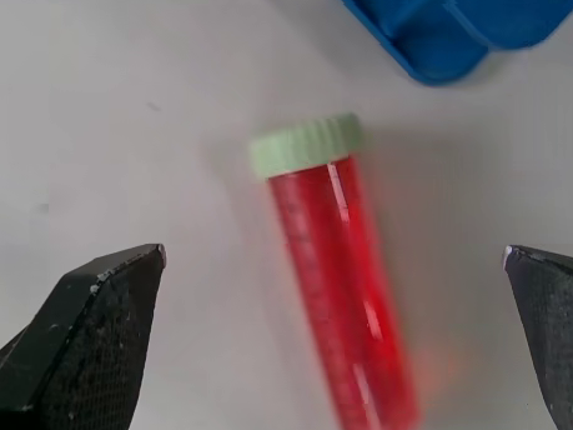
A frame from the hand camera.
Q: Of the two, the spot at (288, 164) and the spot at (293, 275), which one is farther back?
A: The spot at (293, 275) is the more distant one.
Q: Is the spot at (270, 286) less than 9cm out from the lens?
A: no
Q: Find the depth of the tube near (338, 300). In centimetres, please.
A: Close to 15.3cm.
